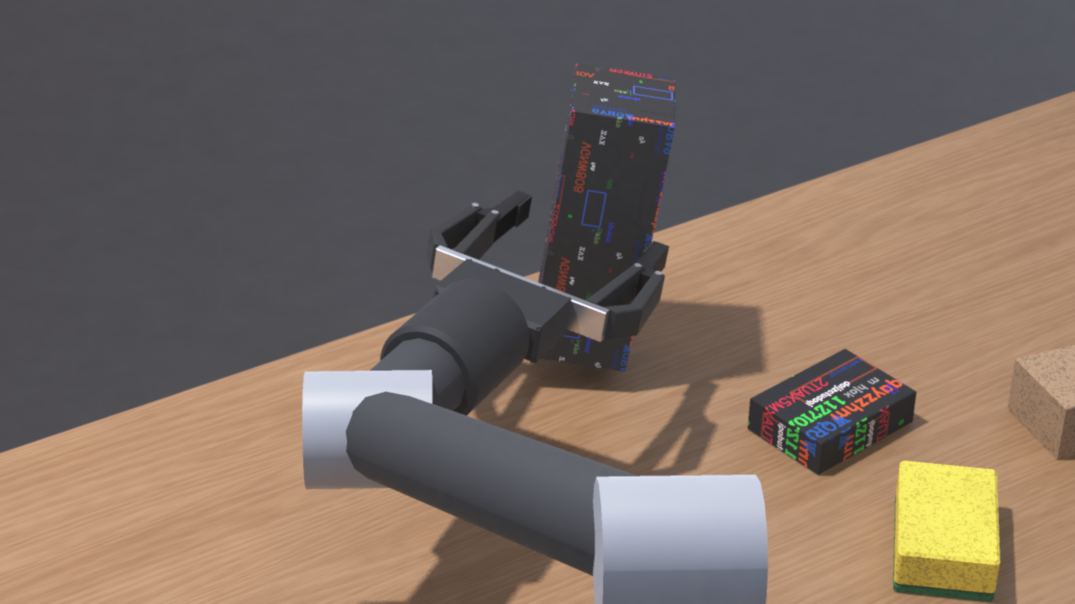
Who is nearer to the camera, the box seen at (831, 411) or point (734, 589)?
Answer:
point (734, 589)
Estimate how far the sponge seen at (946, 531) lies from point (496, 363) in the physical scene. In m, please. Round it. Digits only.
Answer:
0.3
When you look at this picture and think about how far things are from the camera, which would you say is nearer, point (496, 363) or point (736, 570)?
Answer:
point (736, 570)
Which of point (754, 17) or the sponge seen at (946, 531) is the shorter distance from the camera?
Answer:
sponge seen at (946, 531)
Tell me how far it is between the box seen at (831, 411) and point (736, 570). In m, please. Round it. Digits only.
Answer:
0.6
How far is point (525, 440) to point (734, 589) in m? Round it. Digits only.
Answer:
0.2
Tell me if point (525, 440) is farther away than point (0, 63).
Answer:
No.
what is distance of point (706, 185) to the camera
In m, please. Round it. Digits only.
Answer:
3.6
